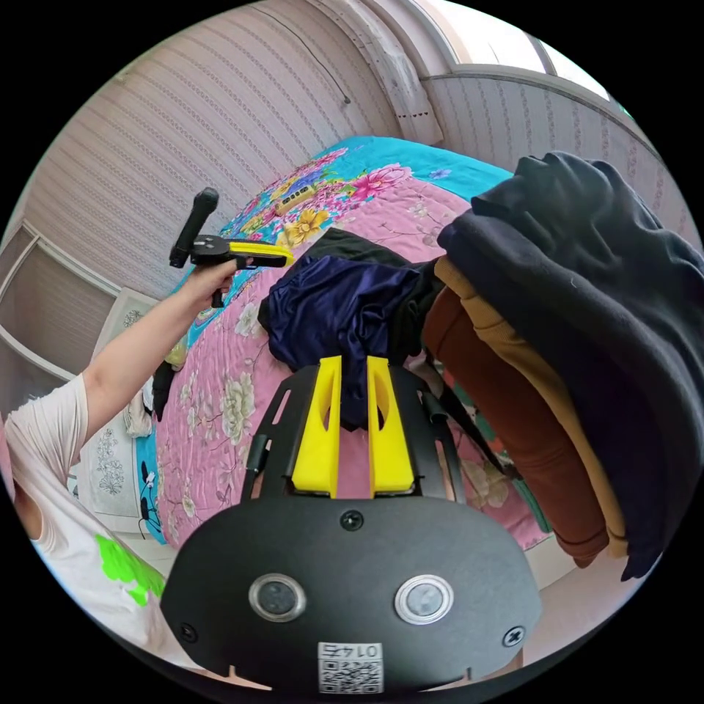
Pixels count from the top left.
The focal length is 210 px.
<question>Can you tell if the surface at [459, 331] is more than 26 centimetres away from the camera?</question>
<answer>nope</answer>
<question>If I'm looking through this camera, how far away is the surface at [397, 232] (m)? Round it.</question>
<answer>Close to 0.42 metres.</answer>
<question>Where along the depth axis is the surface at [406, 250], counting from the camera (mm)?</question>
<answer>Looks like 392 millimetres.</answer>
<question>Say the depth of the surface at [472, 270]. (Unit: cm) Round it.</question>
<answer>Looks like 10 centimetres.</answer>
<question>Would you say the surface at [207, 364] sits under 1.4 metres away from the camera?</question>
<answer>yep</answer>
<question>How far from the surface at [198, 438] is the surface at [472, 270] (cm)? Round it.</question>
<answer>approx 80 centimetres</answer>
